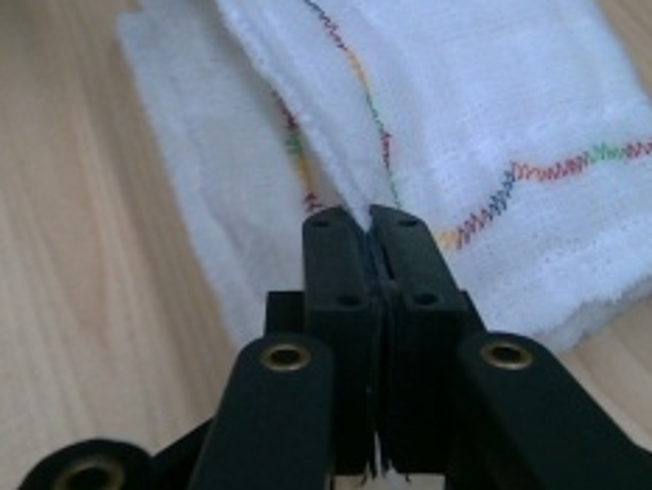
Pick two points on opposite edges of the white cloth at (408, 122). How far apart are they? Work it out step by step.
Real size ~ 12.9 cm
Endpoints: (179, 204), (619, 47)
Size in the image = sqrt((619 - 179)**2 + (204 - 47)**2) = 467 px
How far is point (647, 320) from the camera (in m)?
0.162
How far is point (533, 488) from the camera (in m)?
0.053
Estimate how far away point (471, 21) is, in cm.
16.5
